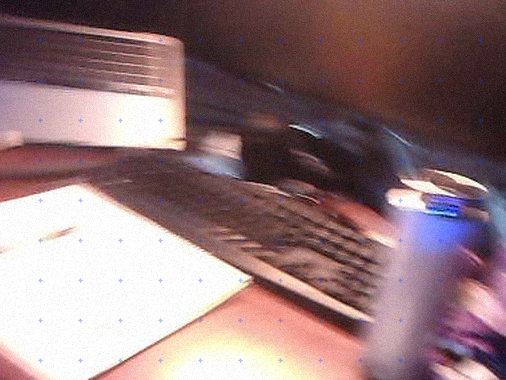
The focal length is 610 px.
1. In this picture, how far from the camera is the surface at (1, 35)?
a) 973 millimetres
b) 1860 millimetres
a)
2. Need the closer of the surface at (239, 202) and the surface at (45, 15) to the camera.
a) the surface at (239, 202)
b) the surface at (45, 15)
a)
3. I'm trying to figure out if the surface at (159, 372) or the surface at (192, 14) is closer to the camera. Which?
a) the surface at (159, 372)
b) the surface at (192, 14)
a)
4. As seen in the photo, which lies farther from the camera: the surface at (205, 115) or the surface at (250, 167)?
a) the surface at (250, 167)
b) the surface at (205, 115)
b)
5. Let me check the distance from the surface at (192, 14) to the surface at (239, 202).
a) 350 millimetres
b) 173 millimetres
a)
